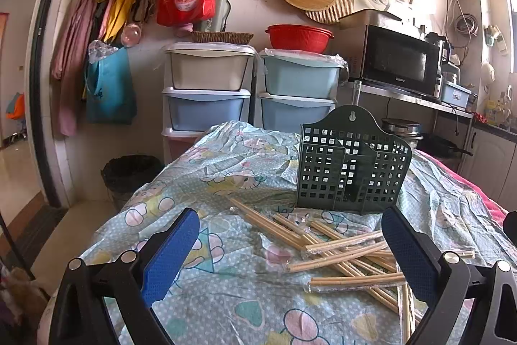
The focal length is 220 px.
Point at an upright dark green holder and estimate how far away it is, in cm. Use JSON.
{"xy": [351, 170], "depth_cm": 31.8}
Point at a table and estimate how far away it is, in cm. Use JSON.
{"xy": [216, 300], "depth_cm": 16.5}
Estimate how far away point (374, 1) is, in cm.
111.7
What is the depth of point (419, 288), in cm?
6.0
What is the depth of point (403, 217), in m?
0.089
